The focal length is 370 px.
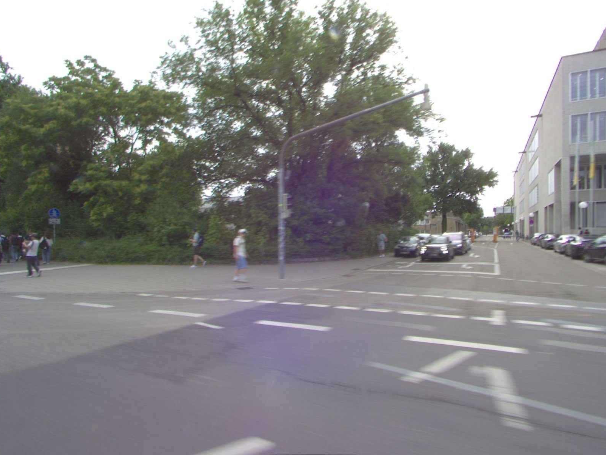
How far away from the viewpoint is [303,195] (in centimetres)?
2344

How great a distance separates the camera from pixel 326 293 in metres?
10.2

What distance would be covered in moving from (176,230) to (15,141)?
11675mm

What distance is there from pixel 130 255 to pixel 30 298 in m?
9.25

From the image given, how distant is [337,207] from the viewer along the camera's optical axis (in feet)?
73.2

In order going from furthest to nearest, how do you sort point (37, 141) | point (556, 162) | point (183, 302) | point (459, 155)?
1. point (459, 155)
2. point (556, 162)
3. point (37, 141)
4. point (183, 302)

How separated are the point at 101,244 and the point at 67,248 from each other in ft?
9.42

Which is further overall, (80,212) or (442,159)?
(442,159)

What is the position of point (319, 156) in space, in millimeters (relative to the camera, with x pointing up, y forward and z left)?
(4255, 23445, -1033)

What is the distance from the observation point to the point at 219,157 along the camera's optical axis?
79.1 feet

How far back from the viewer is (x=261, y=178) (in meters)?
25.3

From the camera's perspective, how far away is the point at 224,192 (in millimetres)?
24210

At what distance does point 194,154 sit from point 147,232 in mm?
8759

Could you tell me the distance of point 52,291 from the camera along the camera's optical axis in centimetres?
1149

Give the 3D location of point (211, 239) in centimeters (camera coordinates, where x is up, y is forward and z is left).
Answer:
(-60, 1963, 479)

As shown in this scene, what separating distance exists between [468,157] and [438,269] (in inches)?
2323

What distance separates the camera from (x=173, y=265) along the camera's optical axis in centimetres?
1816

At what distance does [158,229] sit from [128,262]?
2165mm

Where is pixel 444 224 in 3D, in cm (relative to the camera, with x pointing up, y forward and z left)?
(55, 7186, -2763)

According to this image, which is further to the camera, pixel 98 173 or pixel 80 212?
pixel 80 212

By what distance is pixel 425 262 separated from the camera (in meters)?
22.1

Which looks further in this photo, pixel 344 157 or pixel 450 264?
pixel 344 157

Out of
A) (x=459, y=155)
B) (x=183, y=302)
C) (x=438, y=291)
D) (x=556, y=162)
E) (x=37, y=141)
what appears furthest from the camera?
(x=459, y=155)
